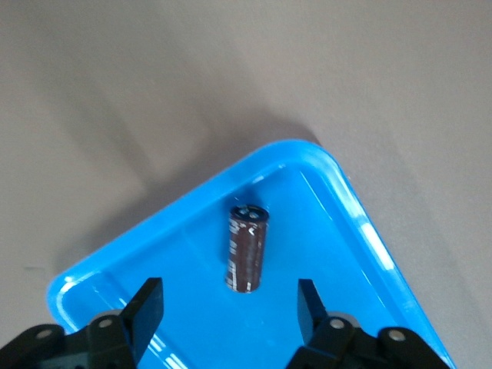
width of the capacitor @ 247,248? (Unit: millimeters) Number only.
26
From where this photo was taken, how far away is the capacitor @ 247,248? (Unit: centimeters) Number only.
21.2
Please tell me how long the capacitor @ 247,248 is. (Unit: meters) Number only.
0.068
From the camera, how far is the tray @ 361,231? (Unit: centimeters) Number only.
19.9
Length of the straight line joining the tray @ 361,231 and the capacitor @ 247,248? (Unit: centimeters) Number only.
7.9
